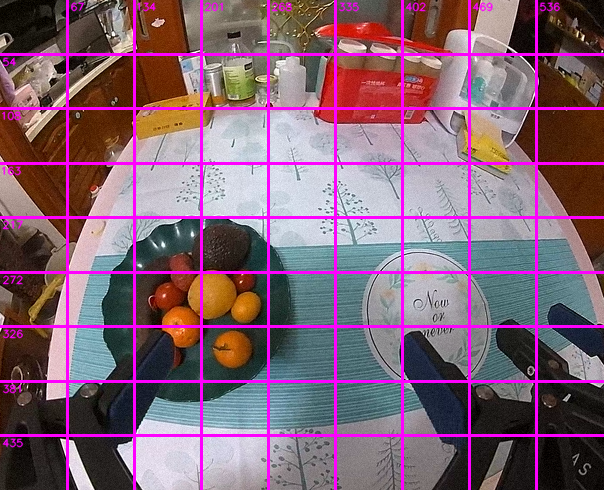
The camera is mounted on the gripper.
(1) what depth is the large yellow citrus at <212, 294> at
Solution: I'd estimate 10.4in.
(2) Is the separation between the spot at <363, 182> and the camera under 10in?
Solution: No
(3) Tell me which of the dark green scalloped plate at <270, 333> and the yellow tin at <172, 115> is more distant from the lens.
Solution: Farther: the yellow tin
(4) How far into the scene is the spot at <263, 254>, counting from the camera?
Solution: Around 13.0in.
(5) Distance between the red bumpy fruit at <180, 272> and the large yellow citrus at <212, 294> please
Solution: My estimate is 2.0in.
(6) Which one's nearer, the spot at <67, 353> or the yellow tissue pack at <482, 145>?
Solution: The spot at <67, 353>.
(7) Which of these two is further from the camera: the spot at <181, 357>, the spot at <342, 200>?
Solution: The spot at <342, 200> is deeper.
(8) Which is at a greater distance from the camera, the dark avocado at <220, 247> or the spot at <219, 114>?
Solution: the spot at <219, 114>
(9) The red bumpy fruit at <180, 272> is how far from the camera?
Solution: It's about 11.0in away.
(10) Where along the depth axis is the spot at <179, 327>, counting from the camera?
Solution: 9.9in, roughly.
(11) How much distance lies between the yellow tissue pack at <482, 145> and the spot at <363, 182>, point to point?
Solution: Roughly 13.0in.
